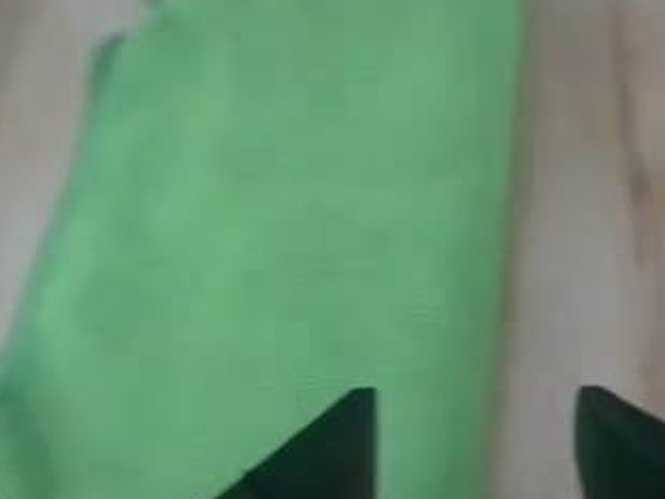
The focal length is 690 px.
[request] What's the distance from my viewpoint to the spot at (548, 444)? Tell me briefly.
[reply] From the lens, the spot at (548, 444) is about 161 millimeters away.
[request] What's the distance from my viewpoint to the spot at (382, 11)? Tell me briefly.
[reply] From the lens, the spot at (382, 11) is about 240 millimeters away.
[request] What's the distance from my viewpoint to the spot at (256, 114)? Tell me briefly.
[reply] From the lens, the spot at (256, 114) is about 238 millimeters away.
